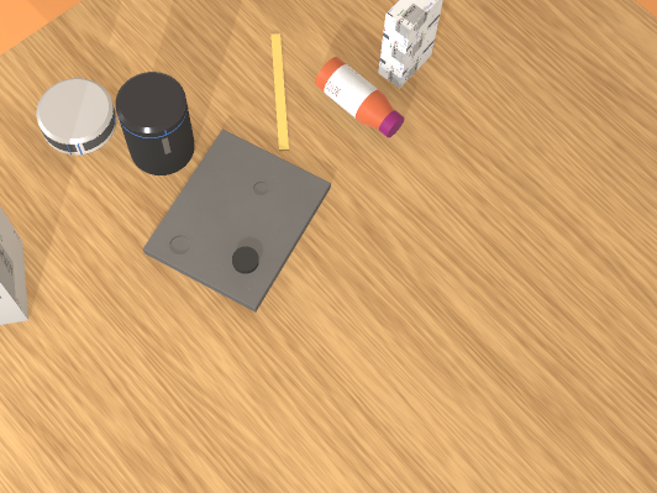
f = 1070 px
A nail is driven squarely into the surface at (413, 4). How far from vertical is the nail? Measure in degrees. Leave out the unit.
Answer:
0
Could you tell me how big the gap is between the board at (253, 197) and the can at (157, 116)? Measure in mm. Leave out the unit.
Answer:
14
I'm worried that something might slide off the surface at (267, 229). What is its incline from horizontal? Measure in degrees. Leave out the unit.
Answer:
0
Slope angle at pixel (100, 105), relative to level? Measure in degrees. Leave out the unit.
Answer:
0
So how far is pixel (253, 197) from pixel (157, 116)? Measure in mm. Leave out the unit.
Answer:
145
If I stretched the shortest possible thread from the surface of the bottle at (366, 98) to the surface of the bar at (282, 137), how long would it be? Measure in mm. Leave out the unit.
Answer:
37
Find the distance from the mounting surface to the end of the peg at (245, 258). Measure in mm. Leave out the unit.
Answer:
8
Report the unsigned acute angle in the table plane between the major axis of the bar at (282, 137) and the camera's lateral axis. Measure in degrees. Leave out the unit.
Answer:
85
